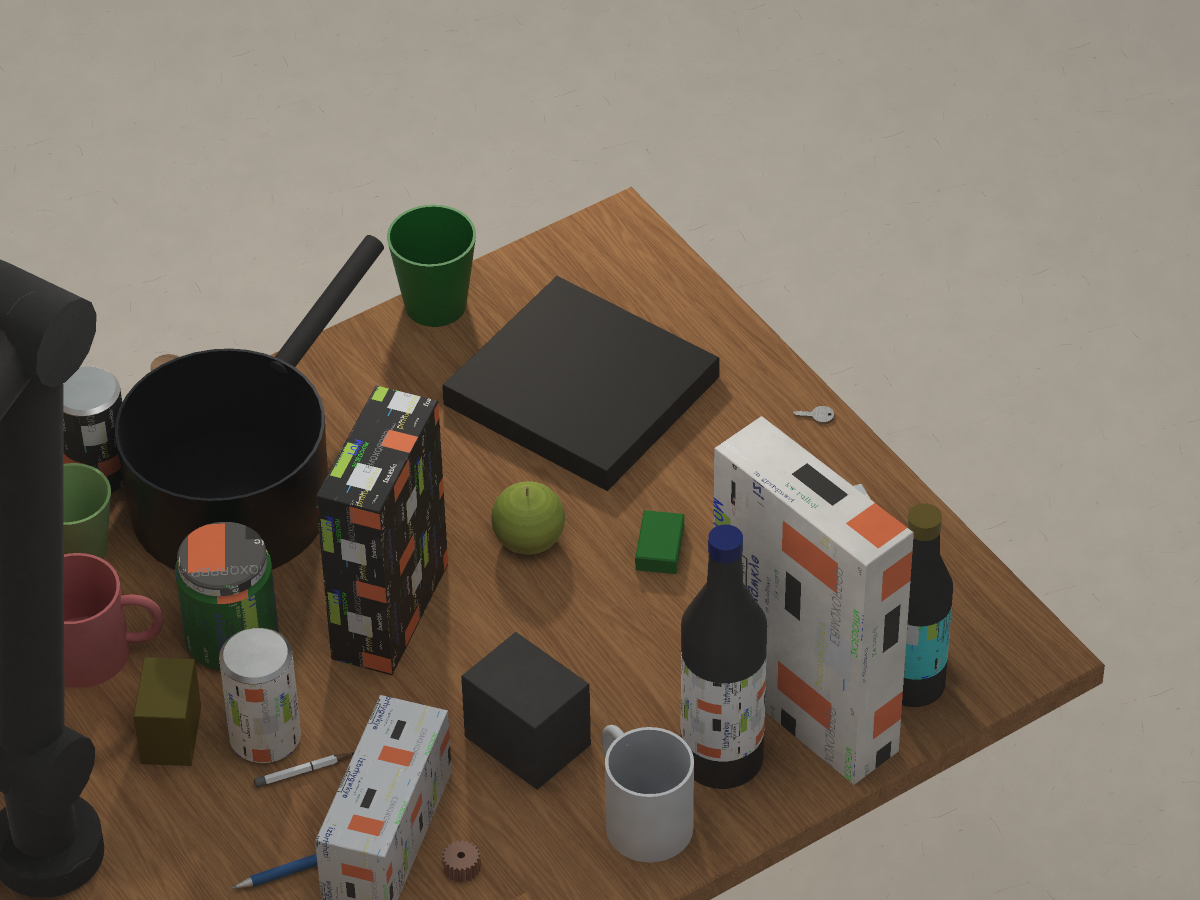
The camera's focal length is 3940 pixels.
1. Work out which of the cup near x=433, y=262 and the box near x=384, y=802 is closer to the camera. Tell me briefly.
That would be the box.
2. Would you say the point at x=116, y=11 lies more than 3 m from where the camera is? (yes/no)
yes
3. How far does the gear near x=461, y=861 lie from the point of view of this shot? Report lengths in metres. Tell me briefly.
It's roughly 3.51 m from the lens.
